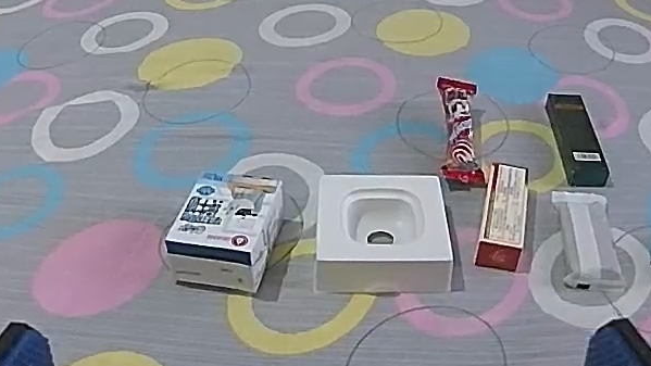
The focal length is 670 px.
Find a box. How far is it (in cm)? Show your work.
Position in the image: (224, 230)
Edge pixels: (173, 222), (274, 238)
Size in the image = sqrt((274 - 173)^2 + (238 - 222)^2) = 102 px
Physical size ≈ 7.2 cm
Depth = focal length * physical size / size in the image = 670 * 7.2 / 102 = 47.3 cm
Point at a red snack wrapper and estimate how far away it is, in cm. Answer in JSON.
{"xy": [460, 166], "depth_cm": 55.0}
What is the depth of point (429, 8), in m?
0.808
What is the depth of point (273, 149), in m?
0.594
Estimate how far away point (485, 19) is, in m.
0.783
